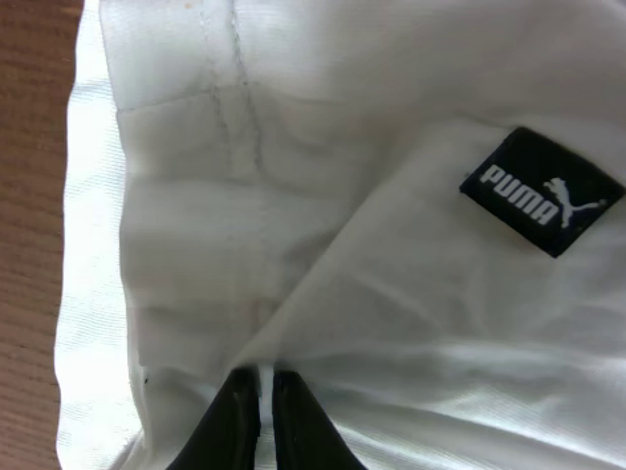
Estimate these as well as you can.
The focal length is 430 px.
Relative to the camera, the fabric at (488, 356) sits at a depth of 8.7 cm.
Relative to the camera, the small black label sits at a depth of 7.9 cm.
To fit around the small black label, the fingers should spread 2.2 cm.
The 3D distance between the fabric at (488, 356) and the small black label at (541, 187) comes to 3.5 cm.
